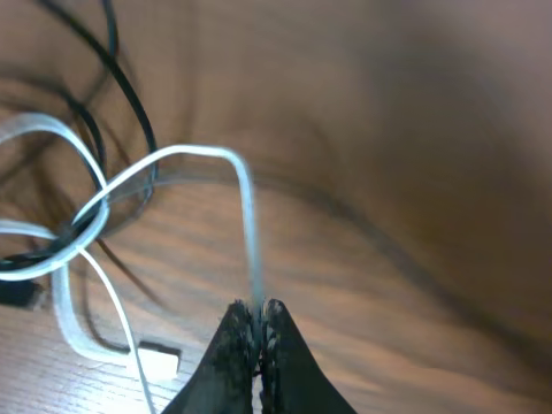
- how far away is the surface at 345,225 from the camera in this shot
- 23.5 centimeters
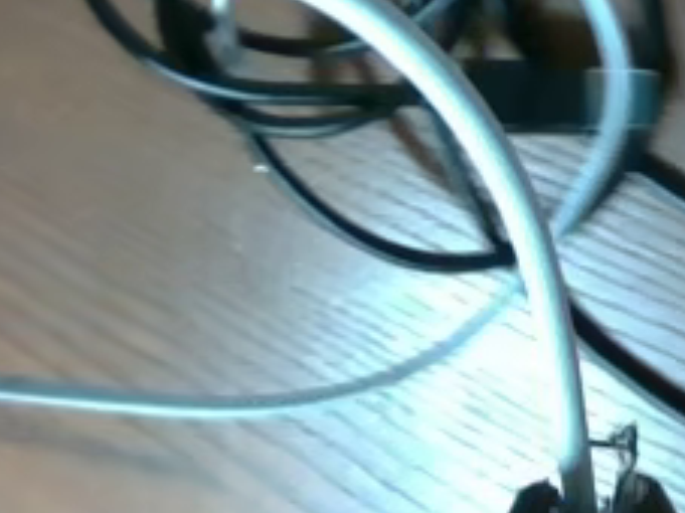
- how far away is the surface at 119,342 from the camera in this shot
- 28.7 centimeters
